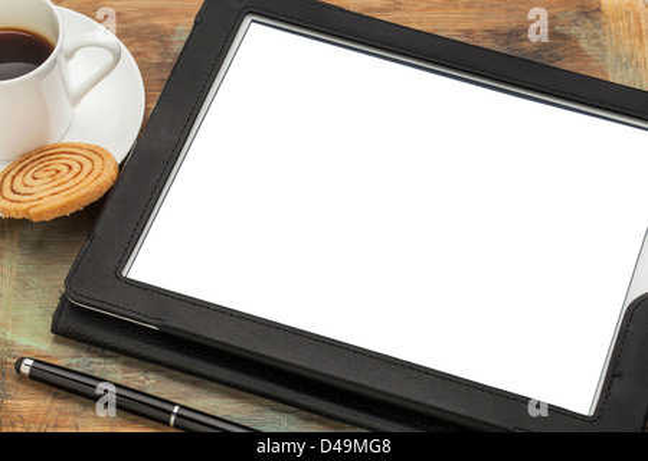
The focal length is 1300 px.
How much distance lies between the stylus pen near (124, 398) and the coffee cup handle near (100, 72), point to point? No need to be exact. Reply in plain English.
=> Somewhere around 133 mm.
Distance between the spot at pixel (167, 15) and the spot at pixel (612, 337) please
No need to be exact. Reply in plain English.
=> Just about 242 mm.
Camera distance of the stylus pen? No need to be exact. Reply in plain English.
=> The stylus pen sits about 489 mm away.
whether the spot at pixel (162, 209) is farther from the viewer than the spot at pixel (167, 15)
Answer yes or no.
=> no
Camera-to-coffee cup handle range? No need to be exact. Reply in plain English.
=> About 526 mm from the camera.
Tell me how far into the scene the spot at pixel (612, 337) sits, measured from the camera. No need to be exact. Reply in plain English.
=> The depth is 479 mm.
